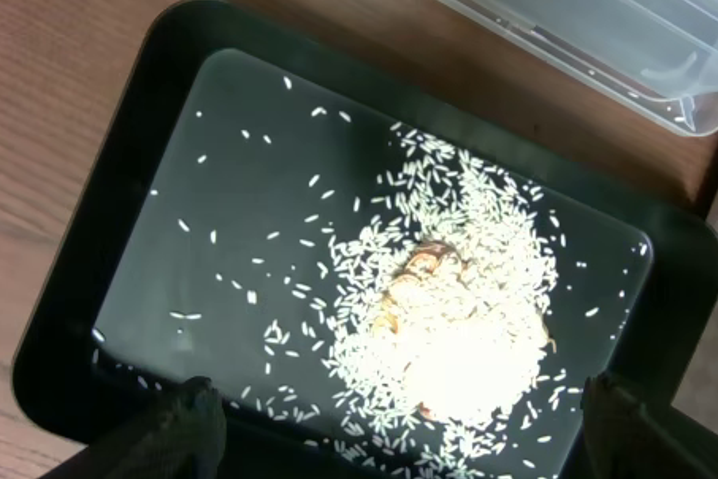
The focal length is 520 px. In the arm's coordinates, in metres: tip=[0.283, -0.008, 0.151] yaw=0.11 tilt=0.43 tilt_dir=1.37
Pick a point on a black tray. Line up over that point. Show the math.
Black tray: at (216, 59)
Where the gripper would land: (350, 273)
Error right in the image: about -0.063 m
Error up in the image: about 0.101 m
Image right, in the arm's axes = (cos(yaw), sin(yaw)) = (cos(0.11), sin(0.11)) = (0.994, 0.110)
Image up, in the arm's axes = (-sin(yaw), cos(yaw)) = (-0.110, 0.994)
Move = error right * image right + error up * image up = -0.063 * (0.994, 0.110) + 0.101 * (-0.110, 0.994) = (-0.074, 0.093) m
Target = tip + move = (0.283, -0.008) + (-0.074, 0.093) = (0.209, 0.085) m
Distance to move = sqrt((-0.074)^2 + 0.093^2) = 0.119 m
Lined up to begin with (within 0.02 m)? 0.119 >= 0.02, so no
